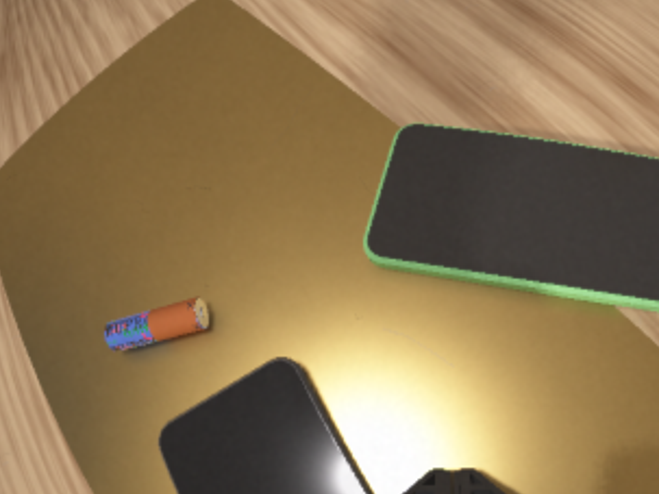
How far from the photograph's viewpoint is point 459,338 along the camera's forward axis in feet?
0.661

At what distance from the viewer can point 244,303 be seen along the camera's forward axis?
23.4cm

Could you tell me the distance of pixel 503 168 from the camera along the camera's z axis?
0.721 ft

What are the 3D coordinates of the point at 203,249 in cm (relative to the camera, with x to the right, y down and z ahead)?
(-6.1, 0.1, 25.3)

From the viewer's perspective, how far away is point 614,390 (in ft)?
0.574

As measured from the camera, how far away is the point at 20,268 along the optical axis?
0.941ft

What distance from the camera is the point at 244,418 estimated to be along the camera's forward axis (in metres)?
0.203

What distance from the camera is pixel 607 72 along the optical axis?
23.9cm

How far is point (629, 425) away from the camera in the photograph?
0.168 meters

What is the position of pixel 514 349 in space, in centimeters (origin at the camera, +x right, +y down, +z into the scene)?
(7.1, 4.0, 19.3)
